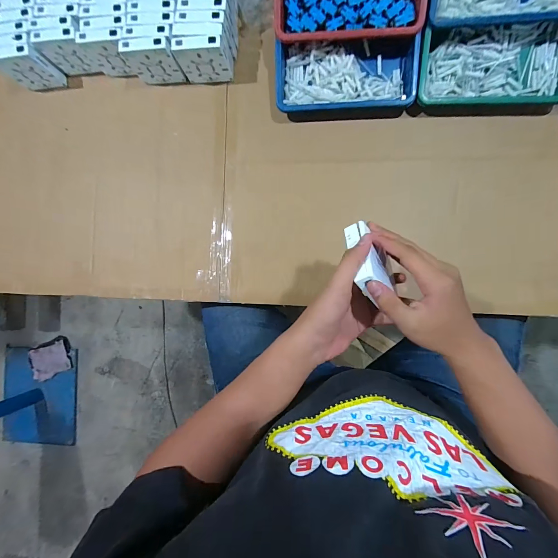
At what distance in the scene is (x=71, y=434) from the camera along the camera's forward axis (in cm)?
135.8

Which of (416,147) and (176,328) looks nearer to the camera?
(416,147)

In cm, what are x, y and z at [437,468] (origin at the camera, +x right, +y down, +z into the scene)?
(14.0, 16.7, 26.1)

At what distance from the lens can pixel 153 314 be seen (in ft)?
4.35

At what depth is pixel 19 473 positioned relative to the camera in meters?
1.39

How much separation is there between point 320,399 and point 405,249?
7.69 inches

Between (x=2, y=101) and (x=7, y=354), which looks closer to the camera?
(x=2, y=101)

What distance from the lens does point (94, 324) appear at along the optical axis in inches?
53.66

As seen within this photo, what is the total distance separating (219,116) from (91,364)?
130.4cm

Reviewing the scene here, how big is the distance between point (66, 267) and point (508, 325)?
84.2 centimetres

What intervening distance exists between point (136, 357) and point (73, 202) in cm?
91.8

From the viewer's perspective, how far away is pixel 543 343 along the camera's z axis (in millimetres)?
1128

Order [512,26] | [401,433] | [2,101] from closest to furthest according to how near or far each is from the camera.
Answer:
[401,433] < [512,26] < [2,101]

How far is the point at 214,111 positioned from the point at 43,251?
0.44m

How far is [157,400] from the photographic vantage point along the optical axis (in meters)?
1.31

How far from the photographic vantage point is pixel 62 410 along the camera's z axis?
136.6 cm

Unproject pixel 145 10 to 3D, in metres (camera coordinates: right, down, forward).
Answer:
(-0.227, -0.457, 0.504)

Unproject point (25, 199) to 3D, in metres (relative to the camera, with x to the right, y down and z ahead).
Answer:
(-0.520, -0.163, 0.606)

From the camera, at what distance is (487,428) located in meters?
0.32

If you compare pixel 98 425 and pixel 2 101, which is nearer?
pixel 2 101

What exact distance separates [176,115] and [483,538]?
71.2cm

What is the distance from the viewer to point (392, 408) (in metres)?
0.32

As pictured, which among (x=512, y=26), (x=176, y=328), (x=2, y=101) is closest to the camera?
(x=512, y=26)
